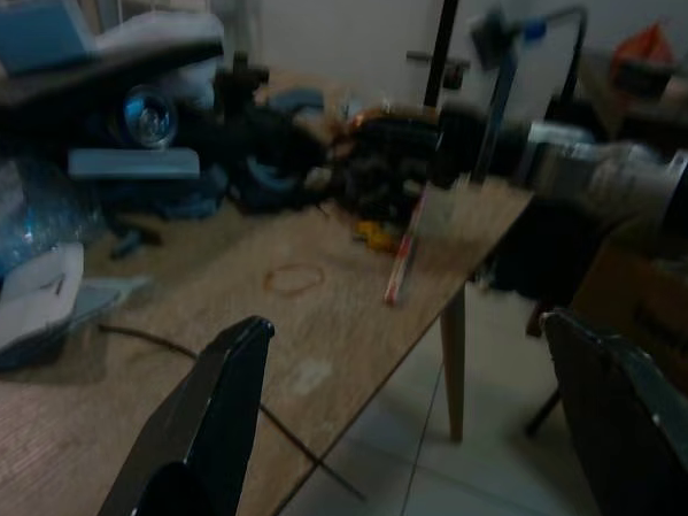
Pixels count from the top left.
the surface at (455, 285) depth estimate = 14 in
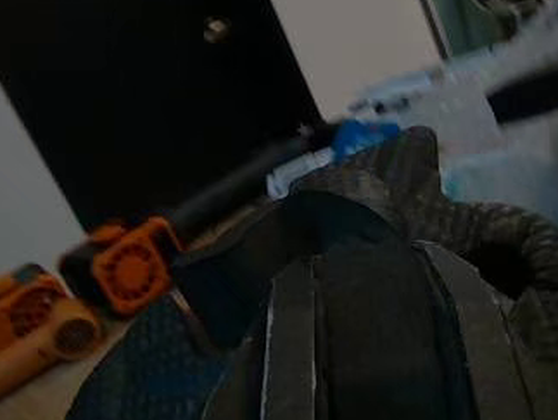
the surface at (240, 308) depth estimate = 5 in
